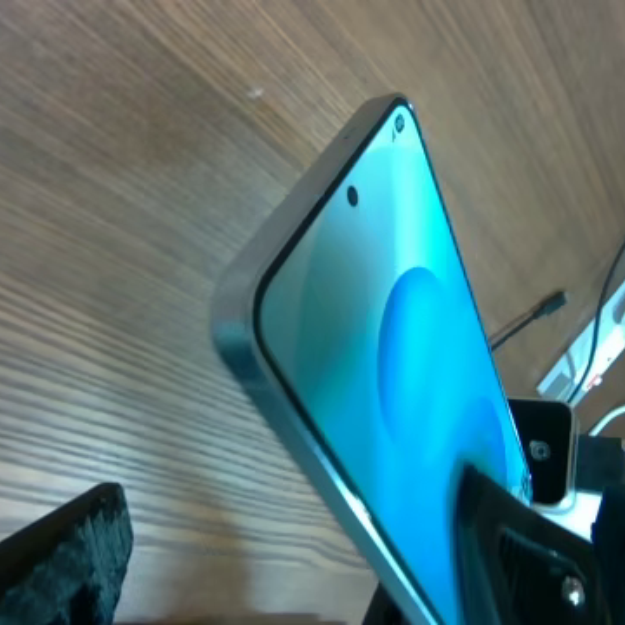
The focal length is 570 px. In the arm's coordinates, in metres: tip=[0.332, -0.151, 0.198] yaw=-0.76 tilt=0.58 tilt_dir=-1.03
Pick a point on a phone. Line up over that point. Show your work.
Phone: pixel (353, 346)
Spot straight below the gripper: (361, 512)
Gap right in the image ~ 0.005 m
Gap up in the image ~ 0.027 m
Image right, in the arm's axes = (cos(yaw), sin(yaw)) = (cos(-0.76), sin(-0.76)) = (0.725, -0.689)
Image up, in the arm's axes = (-sin(yaw), cos(yaw)) = (0.689, 0.725)
Move = gap right * image right + gap up * image up = 0.005 * (0.725, -0.689) + 0.027 * (0.689, 0.725) = (0.022, 0.016) m
Goal = tip + move = (0.332, -0.151) + (0.022, 0.016) = (0.354, -0.135) m
Length of the move = sqrt(0.022**2 + 0.016**2) = 0.027 m
Already lined up (within 0.02 m)? 0.027 >= 0.02, so no
